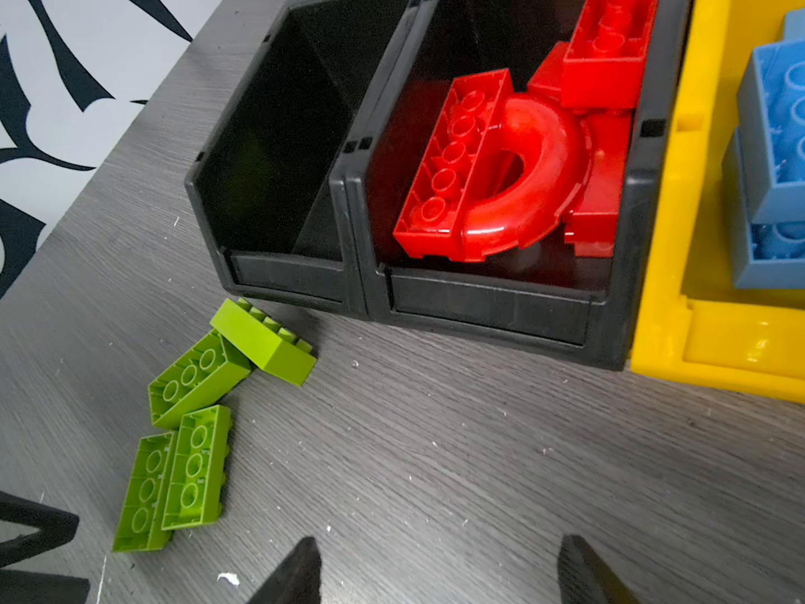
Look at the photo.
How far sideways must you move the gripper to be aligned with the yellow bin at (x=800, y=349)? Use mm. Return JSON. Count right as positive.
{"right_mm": 110}

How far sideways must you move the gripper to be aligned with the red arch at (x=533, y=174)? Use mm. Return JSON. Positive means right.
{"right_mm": 43}

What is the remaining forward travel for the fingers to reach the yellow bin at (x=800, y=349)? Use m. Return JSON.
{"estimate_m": 0.038}

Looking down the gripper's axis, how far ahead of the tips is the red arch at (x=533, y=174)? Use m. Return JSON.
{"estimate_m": 0.121}

